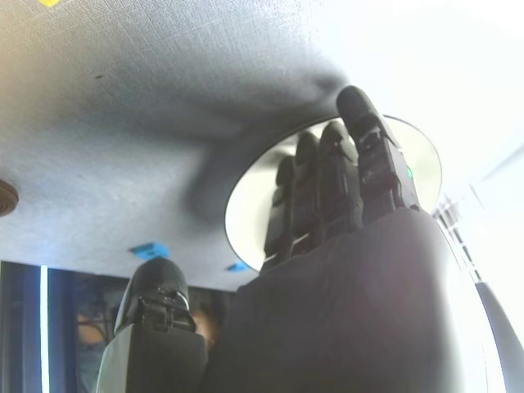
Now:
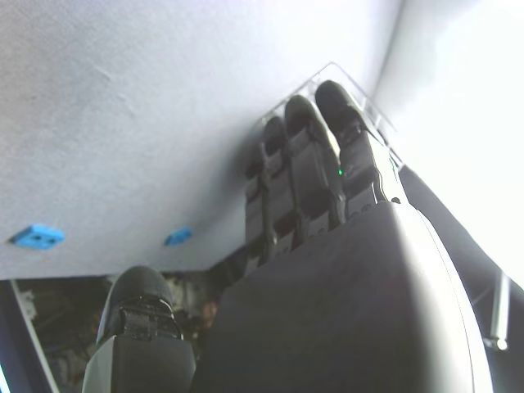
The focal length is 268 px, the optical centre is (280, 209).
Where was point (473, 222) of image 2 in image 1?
out of view
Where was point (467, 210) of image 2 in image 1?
out of view
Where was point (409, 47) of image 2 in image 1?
out of view
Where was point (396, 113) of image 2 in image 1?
[501, 232]
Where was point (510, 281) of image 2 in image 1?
out of view
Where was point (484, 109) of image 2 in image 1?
out of view
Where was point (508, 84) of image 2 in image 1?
out of view
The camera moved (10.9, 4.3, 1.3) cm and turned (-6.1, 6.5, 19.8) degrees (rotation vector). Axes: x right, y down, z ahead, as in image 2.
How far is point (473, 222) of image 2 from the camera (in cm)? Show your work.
Match in image 1: out of view, so can't triangulate
Depth ≈ 55.6 cm
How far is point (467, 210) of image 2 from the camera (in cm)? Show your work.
Match in image 1: out of view, so can't triangulate
Depth ≈ 54.4 cm
